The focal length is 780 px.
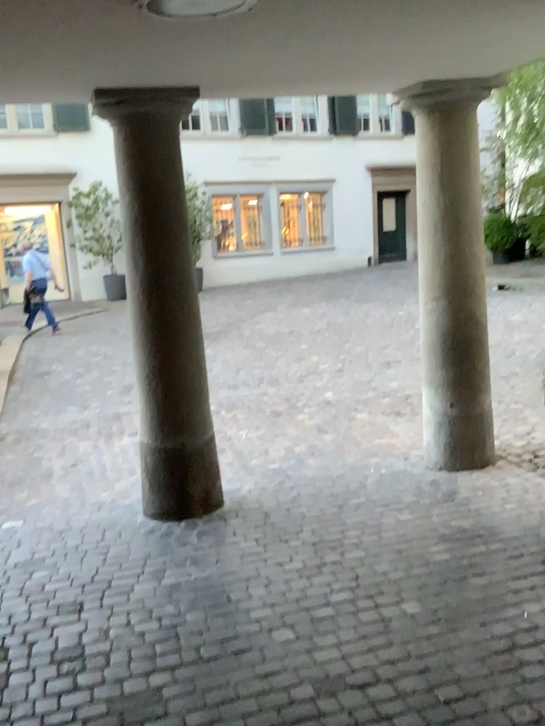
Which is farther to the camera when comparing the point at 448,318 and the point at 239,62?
the point at 448,318

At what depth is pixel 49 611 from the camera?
3253mm

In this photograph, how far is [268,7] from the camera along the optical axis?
241 cm

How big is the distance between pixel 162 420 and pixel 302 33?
6.98 feet

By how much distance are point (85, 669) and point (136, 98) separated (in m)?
2.50

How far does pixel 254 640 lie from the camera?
2856 mm

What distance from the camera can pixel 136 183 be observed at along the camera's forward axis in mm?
3919

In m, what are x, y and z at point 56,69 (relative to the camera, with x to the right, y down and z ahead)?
(-0.83, -1.12, 3.03)

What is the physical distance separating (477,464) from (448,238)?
4.43 feet

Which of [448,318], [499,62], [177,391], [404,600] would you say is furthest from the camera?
[448,318]

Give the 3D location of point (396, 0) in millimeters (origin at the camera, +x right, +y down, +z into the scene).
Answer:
(385, -1122, 2439)

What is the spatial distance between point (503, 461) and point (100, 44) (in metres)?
3.36

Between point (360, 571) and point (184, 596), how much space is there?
77cm

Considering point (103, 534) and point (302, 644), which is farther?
point (103, 534)

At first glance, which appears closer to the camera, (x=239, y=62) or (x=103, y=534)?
(x=239, y=62)

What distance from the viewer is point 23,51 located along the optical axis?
8.99ft

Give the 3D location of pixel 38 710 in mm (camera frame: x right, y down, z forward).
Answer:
(-765, 1134, 2523)

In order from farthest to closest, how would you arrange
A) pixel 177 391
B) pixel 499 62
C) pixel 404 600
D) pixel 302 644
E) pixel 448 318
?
pixel 448 318, pixel 177 391, pixel 499 62, pixel 404 600, pixel 302 644

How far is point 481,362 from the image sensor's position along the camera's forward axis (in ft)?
15.0

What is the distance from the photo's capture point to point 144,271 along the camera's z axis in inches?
158

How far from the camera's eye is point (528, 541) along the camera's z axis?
3.53 metres

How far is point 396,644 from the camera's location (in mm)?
2735

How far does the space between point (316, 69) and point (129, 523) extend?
250cm
